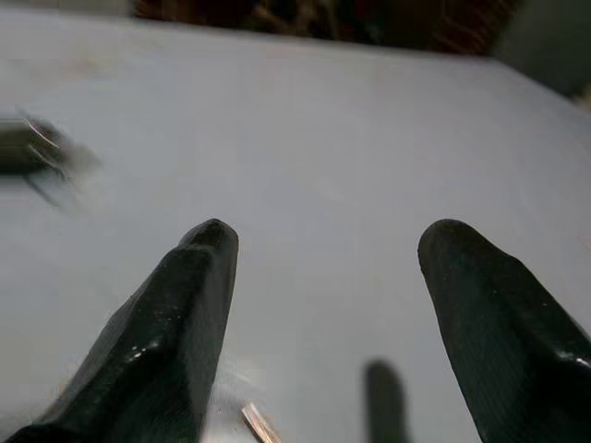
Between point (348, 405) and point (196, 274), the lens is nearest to point (196, 274).
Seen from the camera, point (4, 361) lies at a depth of 121 millimeters.
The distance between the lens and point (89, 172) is 206 millimeters.
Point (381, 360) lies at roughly 162 millimeters from the camera.
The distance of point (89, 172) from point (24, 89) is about 106 millimeters.
